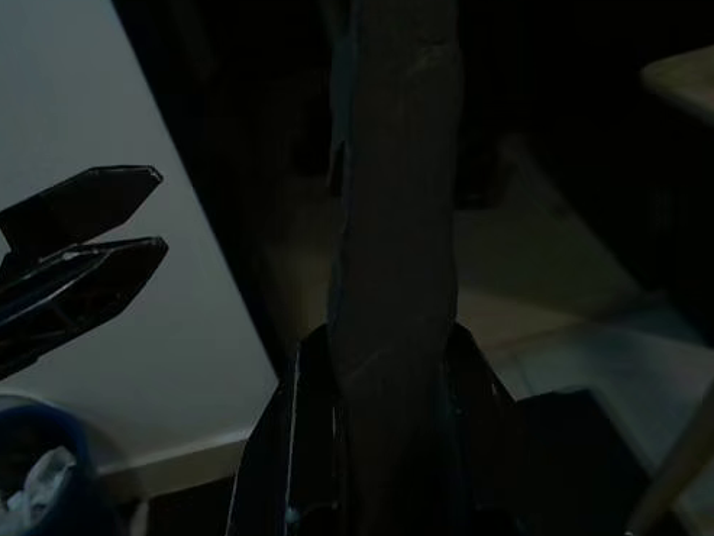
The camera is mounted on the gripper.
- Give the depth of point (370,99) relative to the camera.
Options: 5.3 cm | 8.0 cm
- 8.0 cm
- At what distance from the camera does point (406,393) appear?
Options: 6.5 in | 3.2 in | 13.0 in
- 3.2 in
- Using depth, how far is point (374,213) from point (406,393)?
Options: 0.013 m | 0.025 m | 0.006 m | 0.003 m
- 0.025 m
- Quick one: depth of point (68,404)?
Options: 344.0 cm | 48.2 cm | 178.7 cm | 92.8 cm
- 92.8 cm
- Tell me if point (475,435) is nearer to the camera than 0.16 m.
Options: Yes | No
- Yes
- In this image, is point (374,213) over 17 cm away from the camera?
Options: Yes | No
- No
